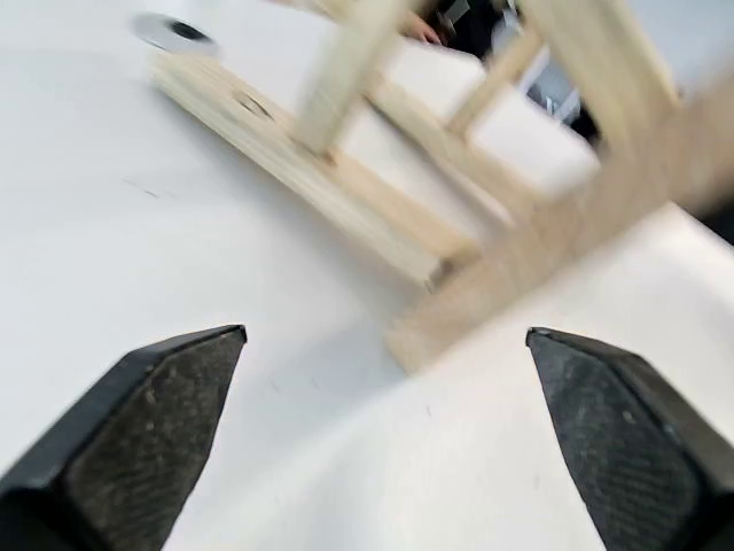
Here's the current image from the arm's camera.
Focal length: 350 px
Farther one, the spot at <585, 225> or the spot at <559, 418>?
The spot at <585, 225>
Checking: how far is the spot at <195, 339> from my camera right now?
Roughly 8 cm
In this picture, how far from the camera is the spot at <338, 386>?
Roughly 15 cm
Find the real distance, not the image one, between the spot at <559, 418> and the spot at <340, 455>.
Roughly 8 cm
